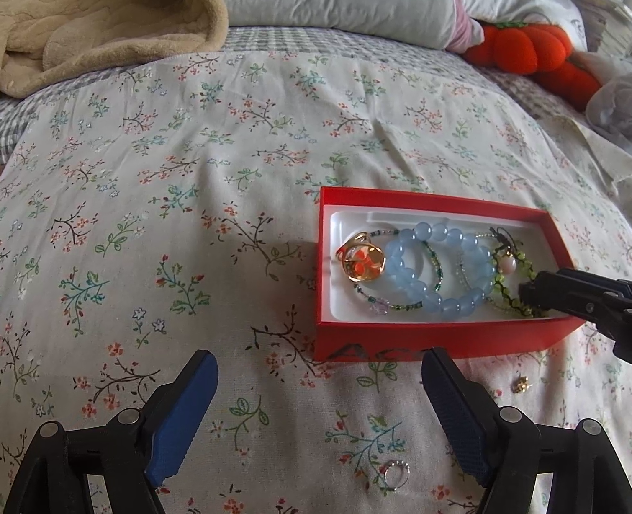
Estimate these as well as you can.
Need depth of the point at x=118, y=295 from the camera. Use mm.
183
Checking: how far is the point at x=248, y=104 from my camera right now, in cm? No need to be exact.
35
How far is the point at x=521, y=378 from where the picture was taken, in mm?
166
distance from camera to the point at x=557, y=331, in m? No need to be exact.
0.15
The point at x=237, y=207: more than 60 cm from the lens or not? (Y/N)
N.
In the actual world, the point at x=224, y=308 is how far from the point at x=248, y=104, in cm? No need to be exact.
28
